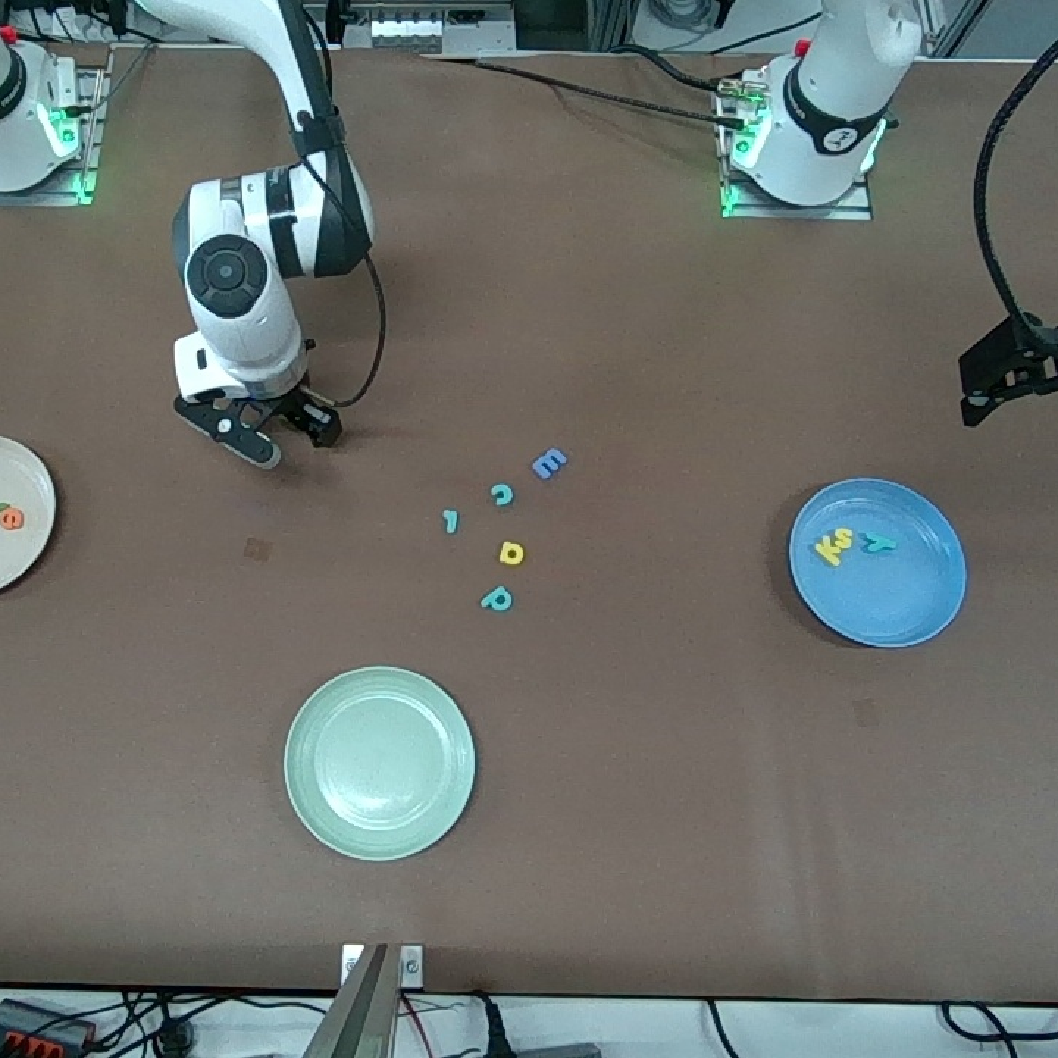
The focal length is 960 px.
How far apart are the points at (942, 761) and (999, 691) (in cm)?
11.1
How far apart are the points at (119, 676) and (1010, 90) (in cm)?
141.2
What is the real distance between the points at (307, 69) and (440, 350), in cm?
43.8
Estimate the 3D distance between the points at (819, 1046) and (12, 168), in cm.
137.0
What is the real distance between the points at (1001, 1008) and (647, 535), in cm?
58.8
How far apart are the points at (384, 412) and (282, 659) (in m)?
0.32
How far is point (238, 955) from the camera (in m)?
0.97
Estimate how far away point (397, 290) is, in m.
1.22
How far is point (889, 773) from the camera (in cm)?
102.8
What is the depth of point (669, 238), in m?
1.25
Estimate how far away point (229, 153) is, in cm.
129.0
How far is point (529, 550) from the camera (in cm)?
110.8
